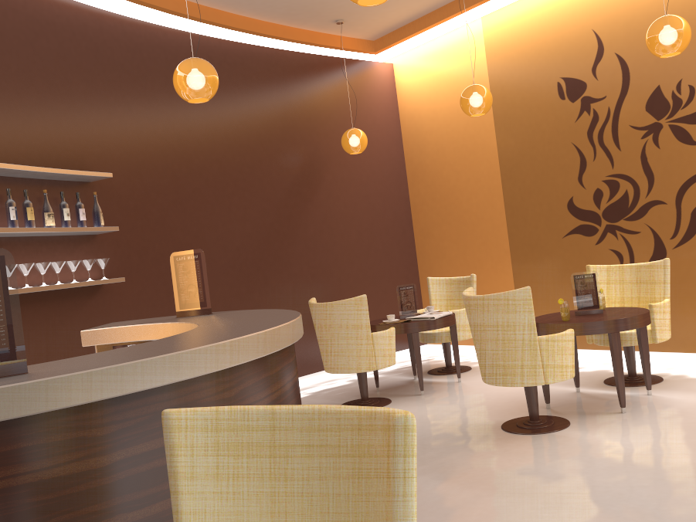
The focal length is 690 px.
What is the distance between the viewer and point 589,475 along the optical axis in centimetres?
377

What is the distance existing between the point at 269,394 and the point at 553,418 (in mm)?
2884

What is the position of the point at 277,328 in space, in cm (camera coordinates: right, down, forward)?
(-29, 28, 284)

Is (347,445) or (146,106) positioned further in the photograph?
(146,106)

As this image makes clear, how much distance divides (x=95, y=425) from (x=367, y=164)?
6.67 m

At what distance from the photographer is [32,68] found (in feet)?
17.6

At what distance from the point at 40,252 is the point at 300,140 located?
345 cm

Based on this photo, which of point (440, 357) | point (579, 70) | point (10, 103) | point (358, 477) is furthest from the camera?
point (440, 357)

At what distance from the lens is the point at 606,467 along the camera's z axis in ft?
12.7

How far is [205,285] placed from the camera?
14.0 ft

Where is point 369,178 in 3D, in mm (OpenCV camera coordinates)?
(270, -1027, 8536)

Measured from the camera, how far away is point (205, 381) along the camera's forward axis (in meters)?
2.47

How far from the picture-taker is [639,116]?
6.41 meters

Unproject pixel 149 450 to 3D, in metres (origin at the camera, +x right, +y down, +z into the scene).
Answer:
(-0.66, 0.63, 2.28)

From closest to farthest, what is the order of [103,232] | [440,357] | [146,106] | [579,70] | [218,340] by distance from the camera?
1. [218,340]
2. [103,232]
3. [146,106]
4. [579,70]
5. [440,357]

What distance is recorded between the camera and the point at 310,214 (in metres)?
7.89

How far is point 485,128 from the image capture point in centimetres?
785

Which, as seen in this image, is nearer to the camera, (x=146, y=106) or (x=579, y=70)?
(x=146, y=106)

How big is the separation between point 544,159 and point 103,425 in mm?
6063

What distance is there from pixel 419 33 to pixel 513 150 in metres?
1.80

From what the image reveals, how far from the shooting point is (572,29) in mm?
6860

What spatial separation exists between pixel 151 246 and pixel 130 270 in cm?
33

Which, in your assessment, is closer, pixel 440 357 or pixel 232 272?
pixel 232 272
